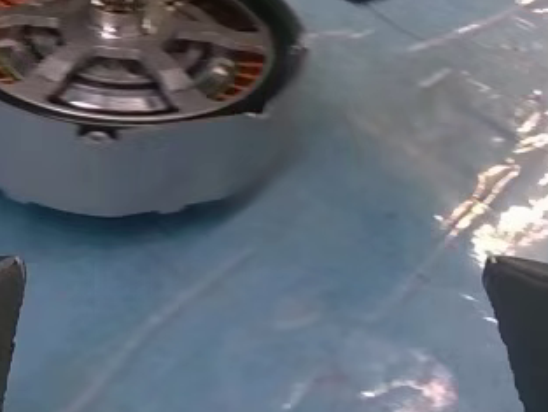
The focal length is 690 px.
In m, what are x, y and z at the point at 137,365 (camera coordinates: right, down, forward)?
(-0.026, 0.031, 0.130)

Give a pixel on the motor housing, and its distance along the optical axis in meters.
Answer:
[216, 74], 0.159 meters

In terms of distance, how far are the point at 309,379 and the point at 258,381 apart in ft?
0.034

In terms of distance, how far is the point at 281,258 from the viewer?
15.9 cm

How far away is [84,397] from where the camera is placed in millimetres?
122

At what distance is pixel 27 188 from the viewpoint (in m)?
0.141

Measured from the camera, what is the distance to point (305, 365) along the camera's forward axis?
139 mm

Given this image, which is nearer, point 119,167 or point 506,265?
point 506,265

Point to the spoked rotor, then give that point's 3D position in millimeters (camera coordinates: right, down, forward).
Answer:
(109,78), at (-36, -28, 150)

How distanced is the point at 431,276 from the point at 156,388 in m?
0.073

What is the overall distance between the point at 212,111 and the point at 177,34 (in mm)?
31

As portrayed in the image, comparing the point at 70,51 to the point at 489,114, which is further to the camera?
the point at 489,114

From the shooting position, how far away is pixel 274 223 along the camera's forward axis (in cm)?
16.7

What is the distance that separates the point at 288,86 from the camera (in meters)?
0.161

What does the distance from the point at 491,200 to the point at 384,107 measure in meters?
0.043

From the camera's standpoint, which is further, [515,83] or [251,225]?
[515,83]

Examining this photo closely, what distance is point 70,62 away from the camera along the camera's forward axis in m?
0.149

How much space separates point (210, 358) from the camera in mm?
135

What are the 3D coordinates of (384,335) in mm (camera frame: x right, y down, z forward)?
(23, 28, 150)
